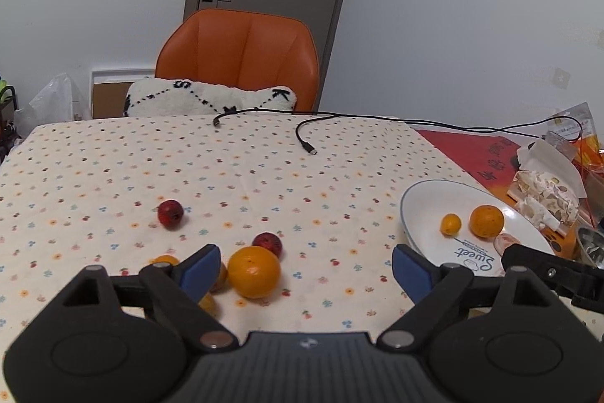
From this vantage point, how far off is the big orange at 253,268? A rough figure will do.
About 20 cm
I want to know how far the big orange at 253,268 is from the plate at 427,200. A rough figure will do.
About 22 cm
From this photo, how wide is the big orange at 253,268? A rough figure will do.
About 4 cm
